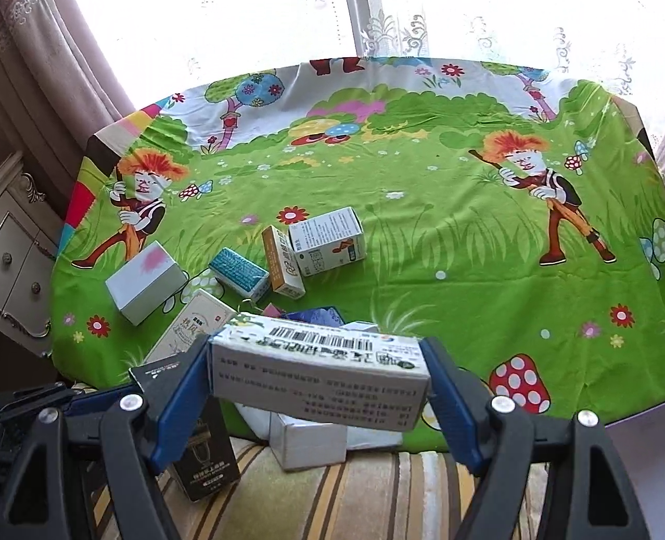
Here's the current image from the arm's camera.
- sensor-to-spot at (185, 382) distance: 0.085 meters
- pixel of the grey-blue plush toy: can't see any grey-blue plush toy
